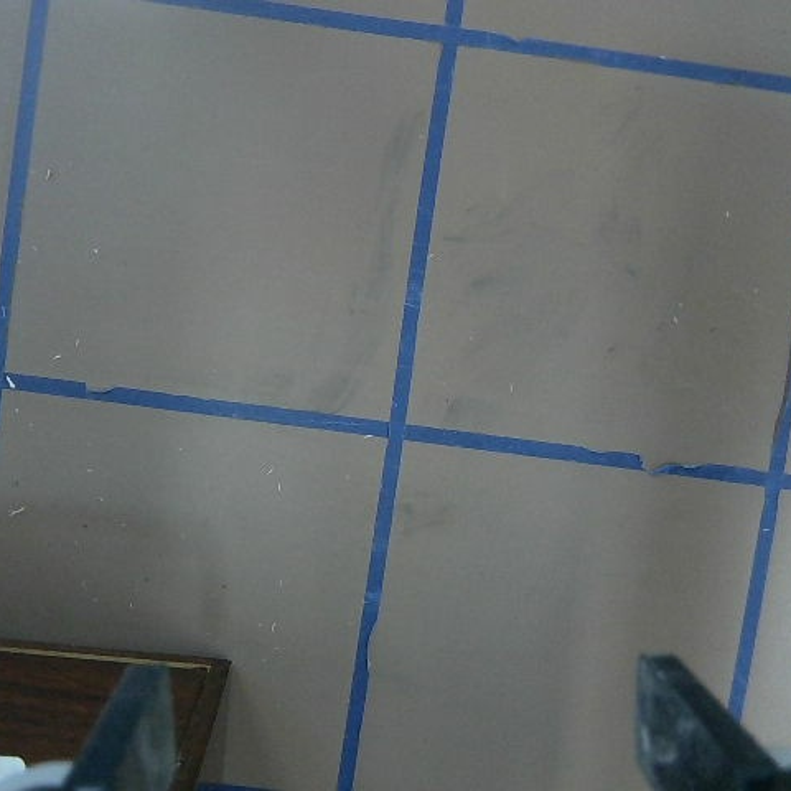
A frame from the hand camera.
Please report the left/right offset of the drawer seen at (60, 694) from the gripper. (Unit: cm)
16.4 left
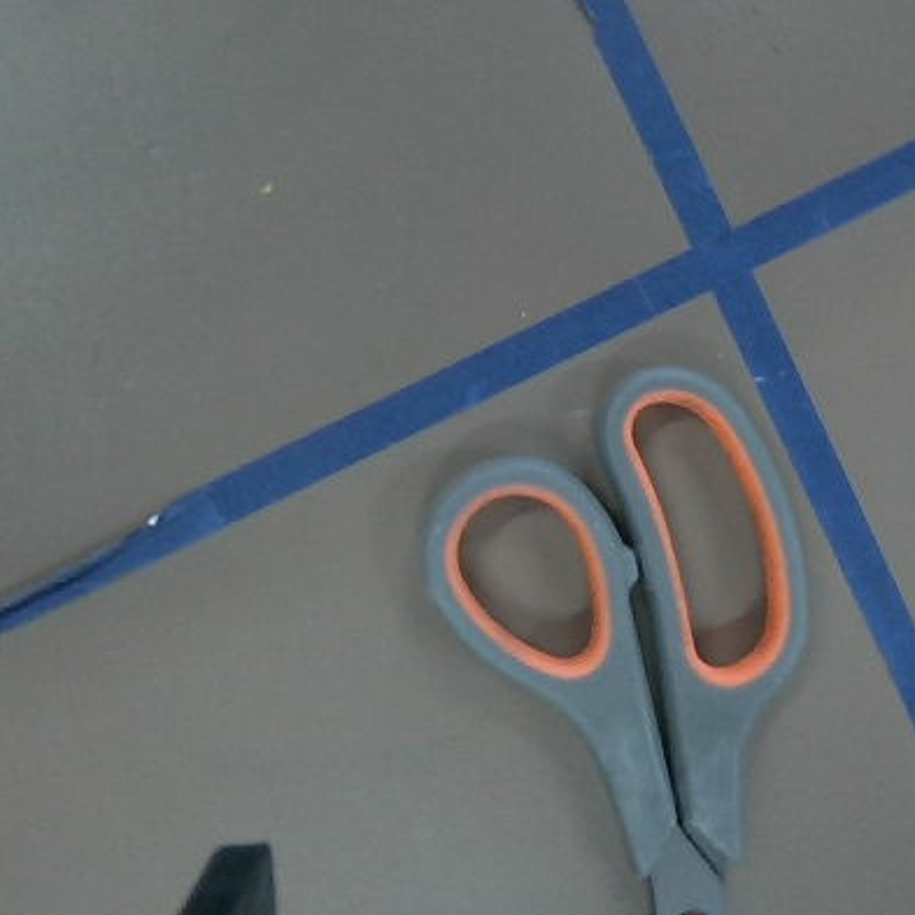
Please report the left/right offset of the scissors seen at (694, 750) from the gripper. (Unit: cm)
2.4 right
